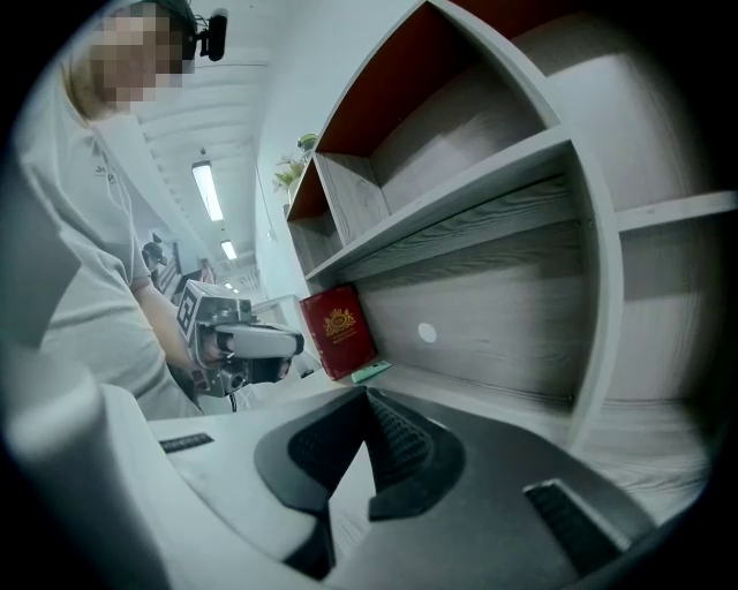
farthest of point (x=264, y=160) and point (x=427, y=357) - point (x=264, y=160)
point (x=412, y=391) camera depth - 370 mm
farther item, point (x=473, y=342) vs point (x=241, y=347) - point (x=473, y=342)
camera-nearest of point (x=285, y=341) and point (x=231, y=229) - point (x=285, y=341)
real distance point (x=412, y=391) to point (x=427, y=357) - 88 mm
